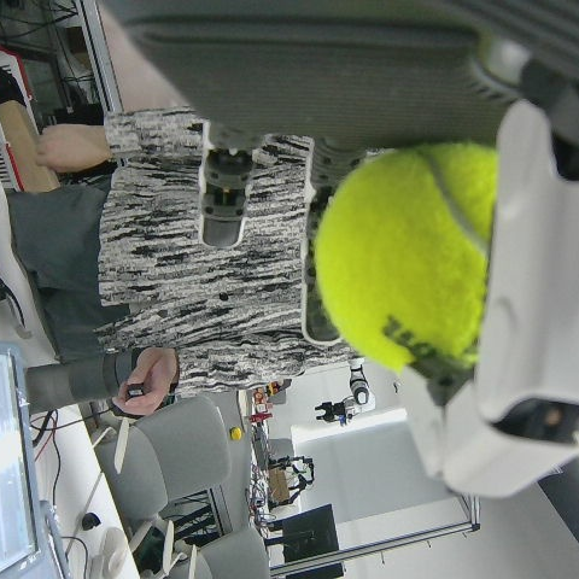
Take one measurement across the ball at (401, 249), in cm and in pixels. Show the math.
Actual size ~ 4.1 cm
Endpoints: (390, 368), (412, 148)
Size in the image = sqrt((412 - 390)**2 + (368 - 148)**2) = 221 px
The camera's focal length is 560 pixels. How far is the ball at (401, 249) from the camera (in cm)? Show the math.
Depth = focal length * actual size / size in the image = 560 * 4.1 / 221 = 10.4 cm
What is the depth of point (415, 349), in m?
0.101
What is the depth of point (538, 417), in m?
0.072
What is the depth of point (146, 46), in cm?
8.1
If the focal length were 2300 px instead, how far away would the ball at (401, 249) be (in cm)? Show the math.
Depth = focal length * actual size / size in the image = 2300 * 4.1 / 221 = 42.7 cm
